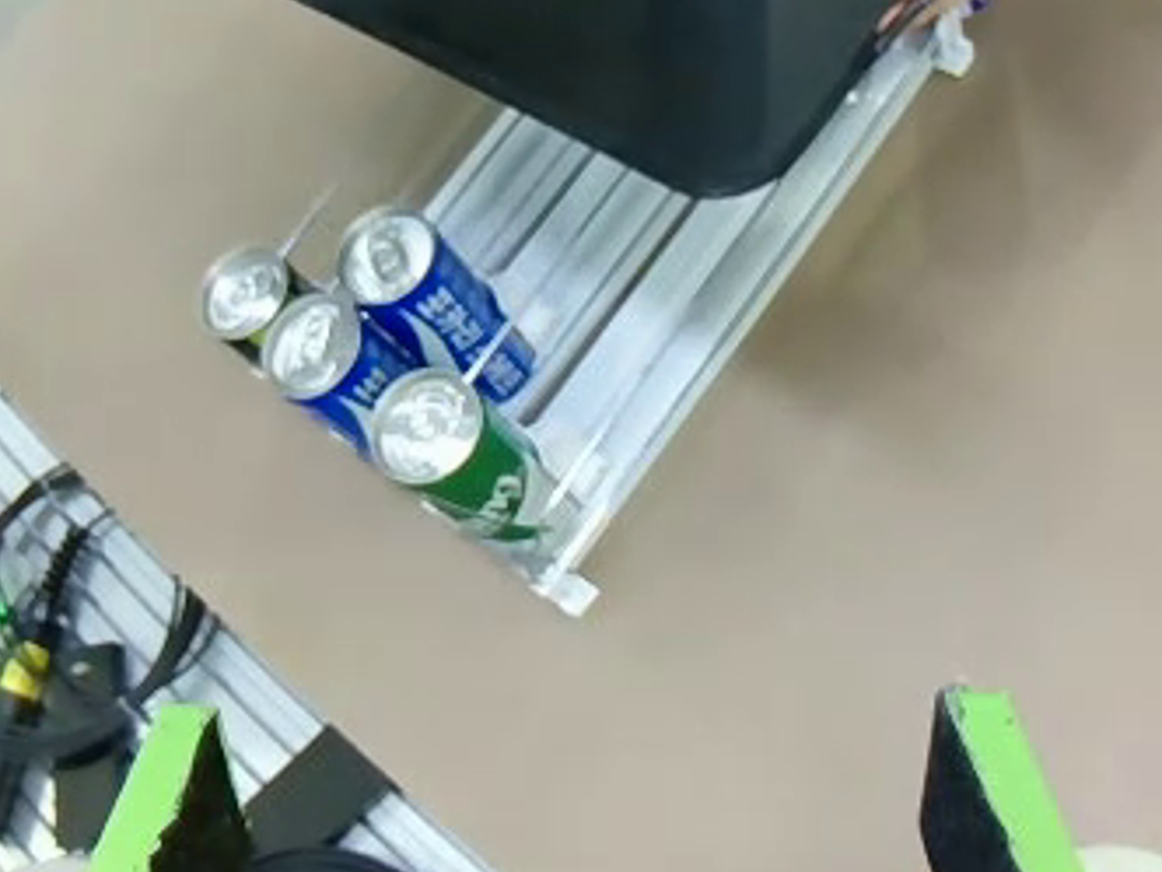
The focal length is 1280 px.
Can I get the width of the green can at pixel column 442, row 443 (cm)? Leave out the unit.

4.8

